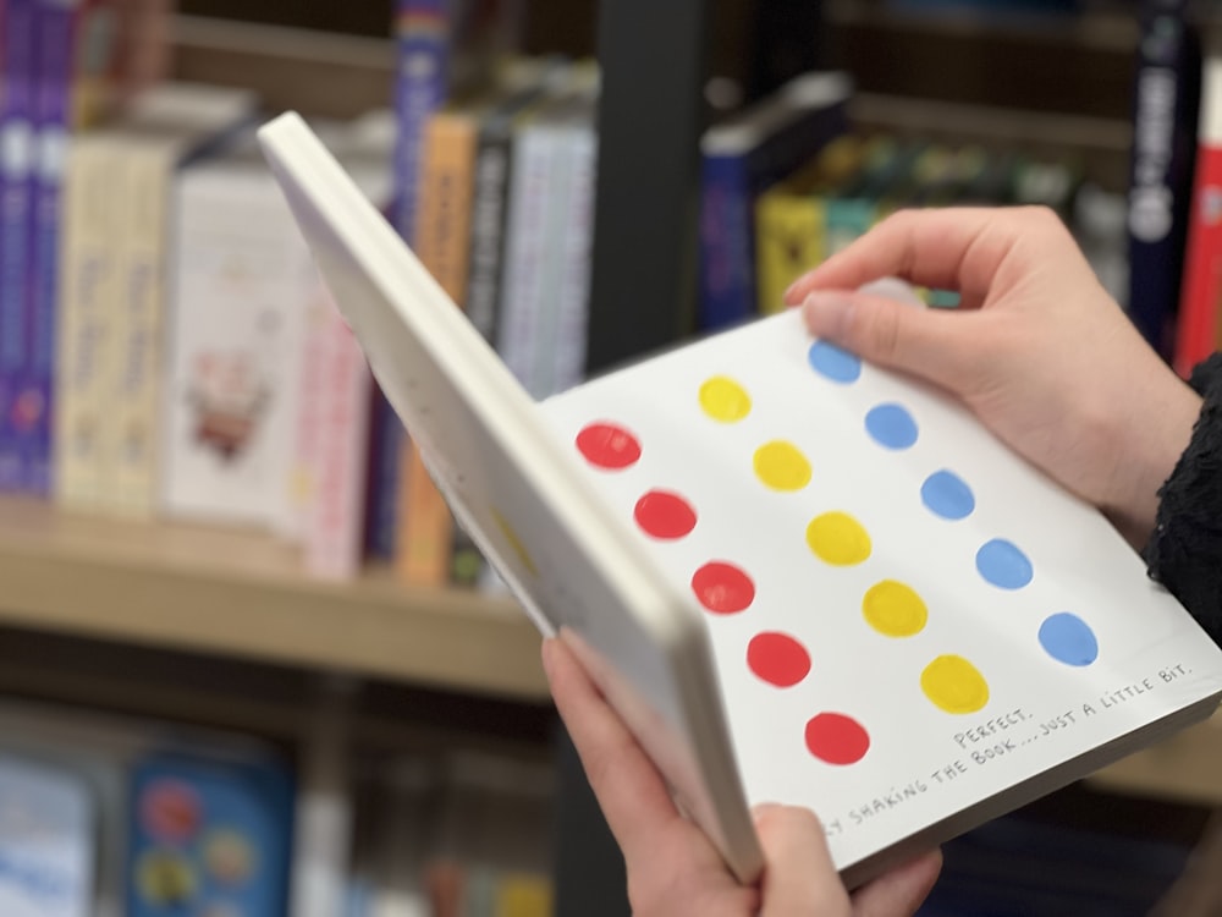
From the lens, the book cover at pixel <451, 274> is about 106.4 cm away.
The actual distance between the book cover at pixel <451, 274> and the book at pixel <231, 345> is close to 12.0 cm.
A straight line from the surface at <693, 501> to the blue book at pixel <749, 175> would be 32.6 cm long.
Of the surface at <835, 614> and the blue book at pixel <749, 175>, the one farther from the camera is the blue book at pixel <749, 175>.
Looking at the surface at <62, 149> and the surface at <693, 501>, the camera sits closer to the surface at <693, 501>.
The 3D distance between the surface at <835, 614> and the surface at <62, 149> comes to 50.7 cm.
